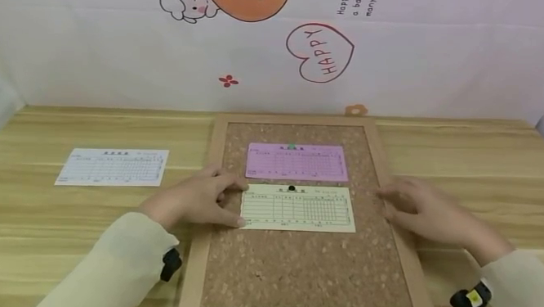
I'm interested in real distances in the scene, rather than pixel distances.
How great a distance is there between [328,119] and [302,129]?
0.203 feet

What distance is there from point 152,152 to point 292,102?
0.27 metres

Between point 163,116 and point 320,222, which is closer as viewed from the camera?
point 320,222

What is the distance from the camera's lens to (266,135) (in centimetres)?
69.7

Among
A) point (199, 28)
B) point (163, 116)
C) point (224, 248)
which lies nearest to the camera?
point (224, 248)

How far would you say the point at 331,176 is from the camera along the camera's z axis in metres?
0.63

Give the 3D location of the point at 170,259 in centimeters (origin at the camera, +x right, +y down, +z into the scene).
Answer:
(-11.2, 12.8, 45.4)

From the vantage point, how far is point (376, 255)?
53.9 centimetres

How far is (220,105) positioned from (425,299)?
47.8 cm

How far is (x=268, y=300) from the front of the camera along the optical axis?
1.616ft

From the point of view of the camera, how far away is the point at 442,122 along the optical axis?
75.1 centimetres

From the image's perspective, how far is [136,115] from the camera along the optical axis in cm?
74.7

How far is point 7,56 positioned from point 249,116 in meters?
0.43

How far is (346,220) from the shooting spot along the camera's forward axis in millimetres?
574

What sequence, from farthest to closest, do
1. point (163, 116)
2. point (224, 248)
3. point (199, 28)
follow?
point (163, 116), point (199, 28), point (224, 248)

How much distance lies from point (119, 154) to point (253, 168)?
0.23m

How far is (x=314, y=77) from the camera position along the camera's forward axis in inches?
26.43

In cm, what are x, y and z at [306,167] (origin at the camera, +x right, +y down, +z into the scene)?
(5.6, 2.4, 64.2)

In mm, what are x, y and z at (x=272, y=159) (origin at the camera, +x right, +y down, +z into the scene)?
(1, 10, 651)

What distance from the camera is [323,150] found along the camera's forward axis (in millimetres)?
671

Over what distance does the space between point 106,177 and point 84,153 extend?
7.7 centimetres

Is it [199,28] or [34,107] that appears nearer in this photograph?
[199,28]
